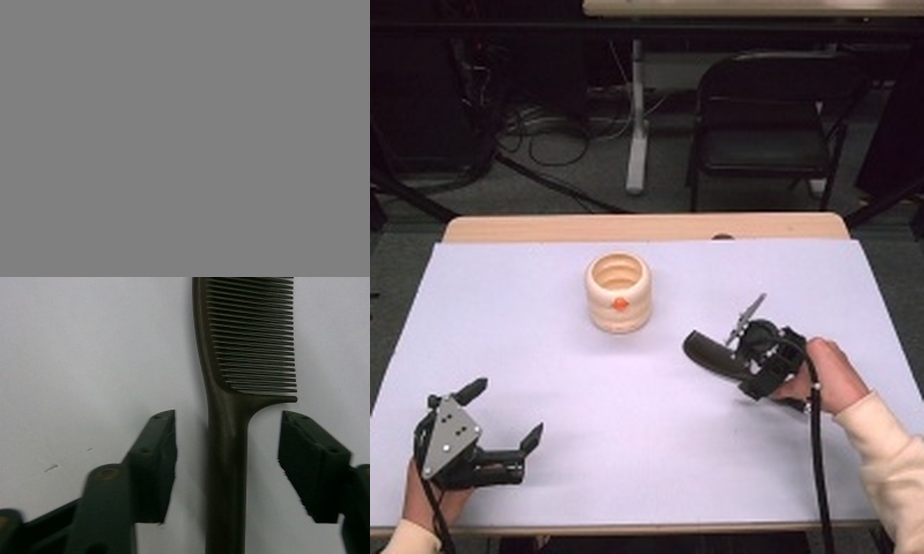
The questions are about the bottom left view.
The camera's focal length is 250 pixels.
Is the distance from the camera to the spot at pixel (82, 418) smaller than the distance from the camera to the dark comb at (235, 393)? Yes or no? no
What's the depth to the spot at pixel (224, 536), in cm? 9.9 cm
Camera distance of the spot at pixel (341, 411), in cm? 12.9 cm
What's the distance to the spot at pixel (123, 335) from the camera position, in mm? 122 mm
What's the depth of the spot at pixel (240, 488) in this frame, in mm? 100 mm
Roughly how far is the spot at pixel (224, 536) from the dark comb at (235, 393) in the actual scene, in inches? 2.3 in
